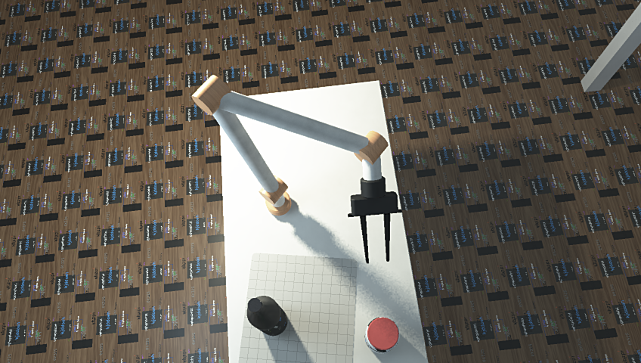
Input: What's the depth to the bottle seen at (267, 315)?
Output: Looks like 117 centimeters.
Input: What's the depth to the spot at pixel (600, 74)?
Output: Looks like 215 centimeters.
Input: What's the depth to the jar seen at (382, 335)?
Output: Looks like 125 centimeters.
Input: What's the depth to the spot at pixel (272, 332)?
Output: Looks like 129 centimeters.
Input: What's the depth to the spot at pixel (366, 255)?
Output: Looks like 124 centimeters.
